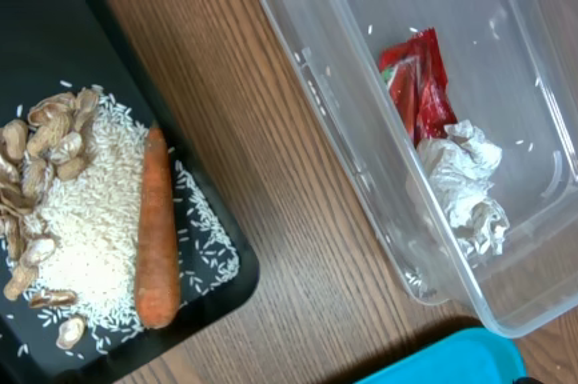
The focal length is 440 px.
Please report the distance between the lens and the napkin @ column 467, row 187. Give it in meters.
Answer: 0.26 m.
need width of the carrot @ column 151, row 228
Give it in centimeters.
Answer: 2 cm.
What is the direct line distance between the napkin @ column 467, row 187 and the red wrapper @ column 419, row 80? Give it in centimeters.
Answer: 8 cm.
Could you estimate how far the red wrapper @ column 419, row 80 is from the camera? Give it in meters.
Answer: 0.29 m.
